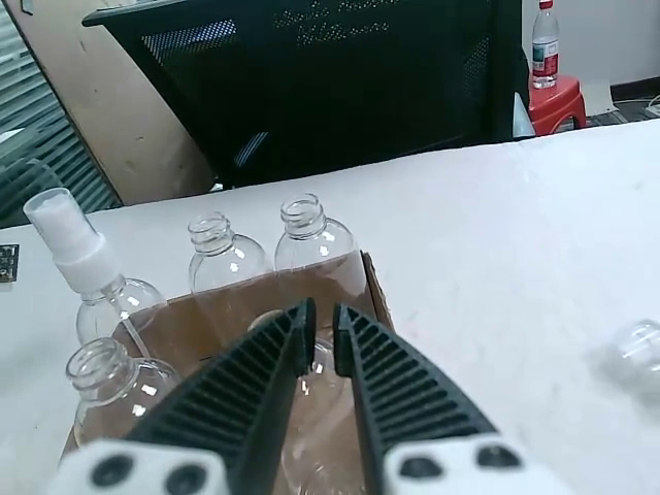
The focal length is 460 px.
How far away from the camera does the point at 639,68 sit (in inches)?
80.38

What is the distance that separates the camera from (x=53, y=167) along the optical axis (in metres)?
1.227

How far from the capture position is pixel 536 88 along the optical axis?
1545mm

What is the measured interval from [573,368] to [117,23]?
584mm

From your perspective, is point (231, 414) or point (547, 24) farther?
point (547, 24)

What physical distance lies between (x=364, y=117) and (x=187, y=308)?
451 millimetres

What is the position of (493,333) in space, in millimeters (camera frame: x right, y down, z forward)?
(96, 53, 290)

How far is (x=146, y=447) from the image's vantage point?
0.078m

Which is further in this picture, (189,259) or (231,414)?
(189,259)

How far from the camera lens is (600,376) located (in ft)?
0.825

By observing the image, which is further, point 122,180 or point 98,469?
point 122,180

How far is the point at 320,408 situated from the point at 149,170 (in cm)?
157.3

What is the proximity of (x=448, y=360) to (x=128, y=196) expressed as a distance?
1.471 meters

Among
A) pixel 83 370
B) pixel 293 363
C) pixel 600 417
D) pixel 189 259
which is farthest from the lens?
pixel 189 259

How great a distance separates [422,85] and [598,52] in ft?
6.000

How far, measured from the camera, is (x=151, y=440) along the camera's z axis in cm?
8.3

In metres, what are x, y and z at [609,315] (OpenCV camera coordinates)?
(0.164, 0.041, 0.283)

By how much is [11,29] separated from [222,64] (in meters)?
0.873

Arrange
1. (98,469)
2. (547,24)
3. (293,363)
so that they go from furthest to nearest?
(547,24)
(293,363)
(98,469)

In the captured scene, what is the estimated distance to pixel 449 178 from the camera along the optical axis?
44.8 cm

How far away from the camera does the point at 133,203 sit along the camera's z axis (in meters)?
1.543

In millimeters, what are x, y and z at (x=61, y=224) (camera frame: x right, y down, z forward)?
(-118, -10, 199)

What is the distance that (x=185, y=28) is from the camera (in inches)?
21.68
